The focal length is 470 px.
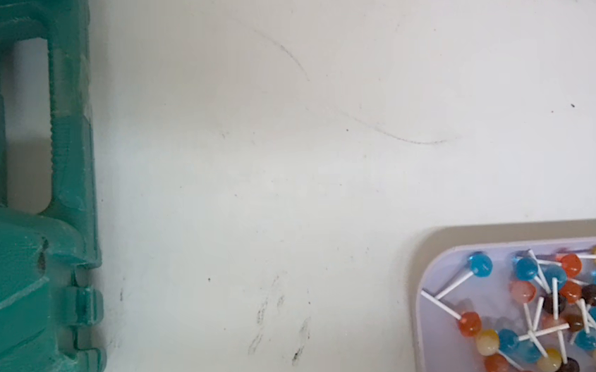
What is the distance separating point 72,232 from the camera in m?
0.213

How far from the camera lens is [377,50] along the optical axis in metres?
0.320

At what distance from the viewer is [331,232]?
28.3 centimetres

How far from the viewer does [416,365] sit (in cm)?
26.9

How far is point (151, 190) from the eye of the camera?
271 millimetres

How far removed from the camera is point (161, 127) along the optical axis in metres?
0.281

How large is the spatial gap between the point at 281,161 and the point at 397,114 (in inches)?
3.28

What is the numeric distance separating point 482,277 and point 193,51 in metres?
0.216

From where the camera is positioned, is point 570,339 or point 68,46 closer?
point 68,46

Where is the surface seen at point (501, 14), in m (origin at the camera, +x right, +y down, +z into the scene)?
(0.149, -0.116, 0.347)

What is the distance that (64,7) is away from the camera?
246mm

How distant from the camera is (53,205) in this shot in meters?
0.224

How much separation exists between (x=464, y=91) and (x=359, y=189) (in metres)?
0.104

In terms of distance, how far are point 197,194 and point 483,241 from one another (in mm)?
182

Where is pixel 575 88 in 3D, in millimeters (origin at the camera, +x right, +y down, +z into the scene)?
(209, -69, 344)

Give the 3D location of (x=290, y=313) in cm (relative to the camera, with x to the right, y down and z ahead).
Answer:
(-0.4, 6.9, 26.7)

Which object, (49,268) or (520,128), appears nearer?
(49,268)

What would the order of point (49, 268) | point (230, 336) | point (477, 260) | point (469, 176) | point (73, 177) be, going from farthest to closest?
1. point (469, 176)
2. point (477, 260)
3. point (230, 336)
4. point (73, 177)
5. point (49, 268)

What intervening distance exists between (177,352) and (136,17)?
17.7cm

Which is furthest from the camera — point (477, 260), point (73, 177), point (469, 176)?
point (469, 176)

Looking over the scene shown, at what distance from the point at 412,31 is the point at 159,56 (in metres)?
0.162

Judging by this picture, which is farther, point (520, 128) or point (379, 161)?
point (520, 128)

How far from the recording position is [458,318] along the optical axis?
277mm
